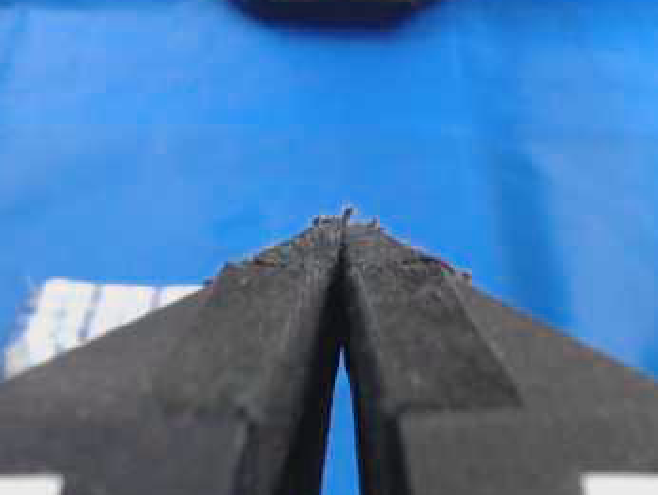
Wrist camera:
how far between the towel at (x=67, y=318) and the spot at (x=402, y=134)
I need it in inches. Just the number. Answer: 19.9
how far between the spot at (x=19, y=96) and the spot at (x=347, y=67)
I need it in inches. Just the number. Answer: 7.3
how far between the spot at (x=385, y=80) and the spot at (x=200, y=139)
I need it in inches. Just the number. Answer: 4.7
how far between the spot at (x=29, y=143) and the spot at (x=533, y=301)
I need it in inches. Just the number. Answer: 10.9
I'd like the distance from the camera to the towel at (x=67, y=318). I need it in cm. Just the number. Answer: 15.1
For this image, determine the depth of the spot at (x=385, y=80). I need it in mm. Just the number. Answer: 689
